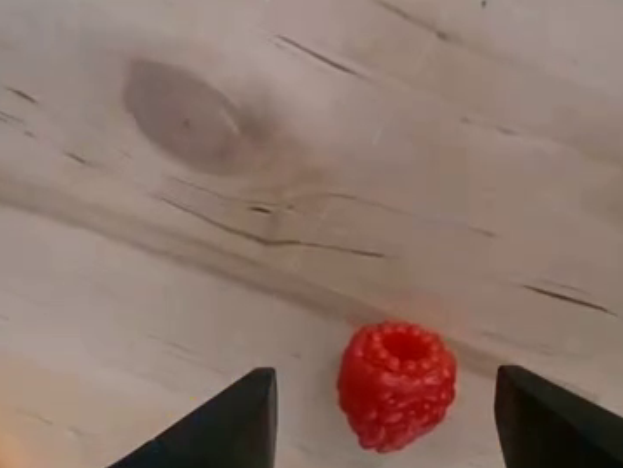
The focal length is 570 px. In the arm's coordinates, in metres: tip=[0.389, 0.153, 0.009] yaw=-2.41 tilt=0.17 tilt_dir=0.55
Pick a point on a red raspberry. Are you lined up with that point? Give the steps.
Red raspberry: at (394, 385)
Spot straight below the gripper: (394, 389)
Gap right in the picture ~ 0.001 m
Gap up in the picture ~ 0.002 m
Picture right, in the arm's axes = (cos(yaw), sin(yaw)) = (cos(-2.41), sin(-2.41)) = (-0.744, -0.668)
Picture up, in the arm's axes = (-sin(yaw), cos(yaw)) = (0.668, -0.744)
Move = gap right * picture right + gap up * picture up = 0.001 * (-0.744, -0.668) + 0.002 * (0.668, -0.744) = (0.001, -0.002) m
Target = tip + move = (0.389, 0.153) + (0.001, -0.002) = (0.390, 0.151) m
Distance to move = sqrt(0.001**2 + (-0.002)**2) = 0.002 m
Lined up (within 0.02 m)? 0.002 < 0.02, so yes
